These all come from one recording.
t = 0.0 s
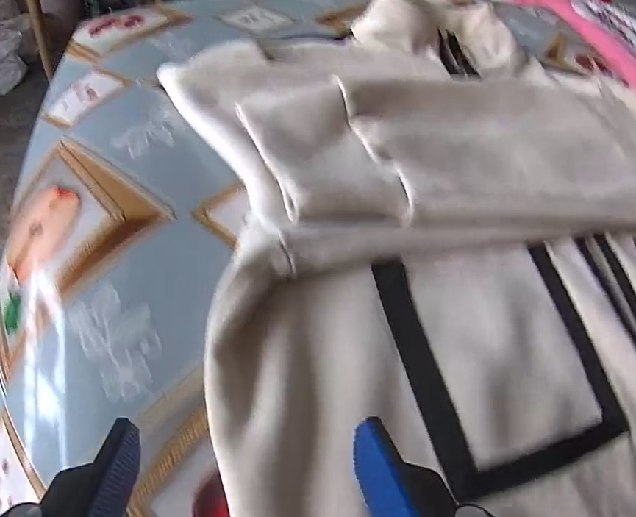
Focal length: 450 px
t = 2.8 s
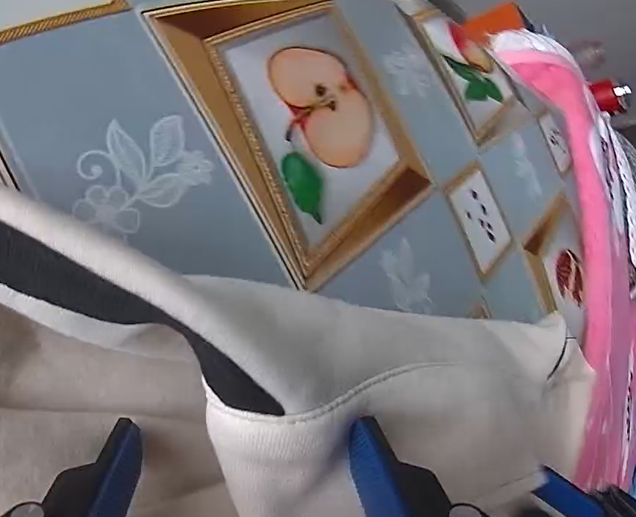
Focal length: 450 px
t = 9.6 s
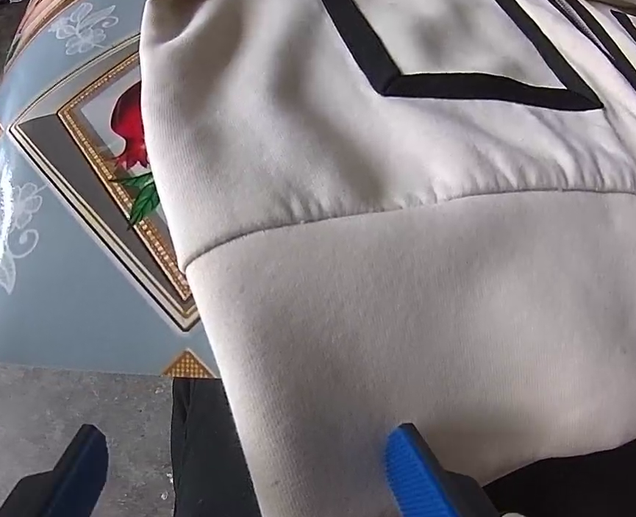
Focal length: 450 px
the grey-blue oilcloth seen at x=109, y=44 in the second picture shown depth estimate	14.2 cm
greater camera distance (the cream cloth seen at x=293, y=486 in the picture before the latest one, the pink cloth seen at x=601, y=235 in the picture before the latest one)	the pink cloth
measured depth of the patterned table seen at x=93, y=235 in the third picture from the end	22.2 cm
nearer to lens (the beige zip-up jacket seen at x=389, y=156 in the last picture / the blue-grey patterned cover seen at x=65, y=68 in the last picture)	the beige zip-up jacket
